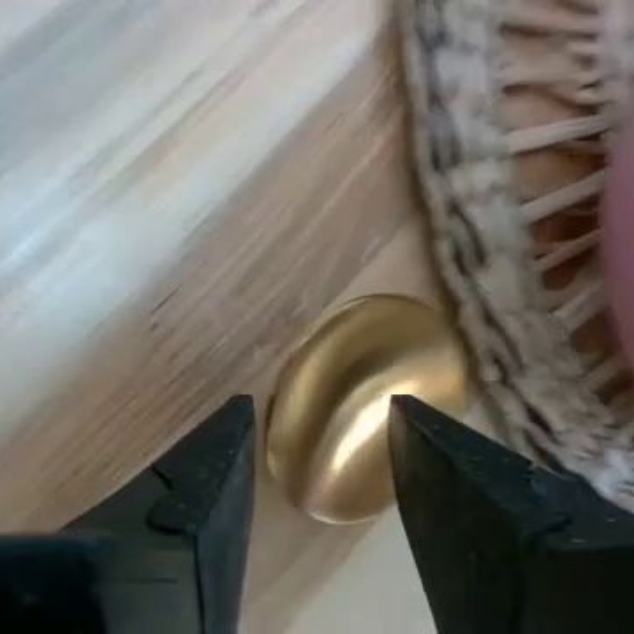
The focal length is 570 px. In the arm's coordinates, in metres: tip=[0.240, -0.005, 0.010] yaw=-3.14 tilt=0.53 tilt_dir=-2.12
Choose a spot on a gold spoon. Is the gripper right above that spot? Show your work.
Gold spoon: pixel (377, 353)
Going straight down, the gripper lands at: (297, 417)
Offset right in the picture: about 0.018 m
Offset up in the picture: about 0.014 m
Picture right, in the arm's axes = (cos(yaw), sin(yaw)) = (cos(-3.14), sin(-3.14)) = (-1.000, -0.002)
Picture up, in the arm's axes = (-sin(yaw), cos(yaw)) = (0.002, -1.000)
Move = offset right * picture right + offset up * picture up = 0.018 * (-1.000, -0.002) + 0.014 * (0.002, -1.000) = (-0.018, -0.014) m
New position = tip + move = (0.240, -0.005) + (-0.018, -0.014) = (0.222, -0.019) m
Distance to move = sqrt((-0.018)^2 + (-0.014)^2) = 0.023 m
Lined up (within 0.02 m)? 0.023 >= 0.02, so no
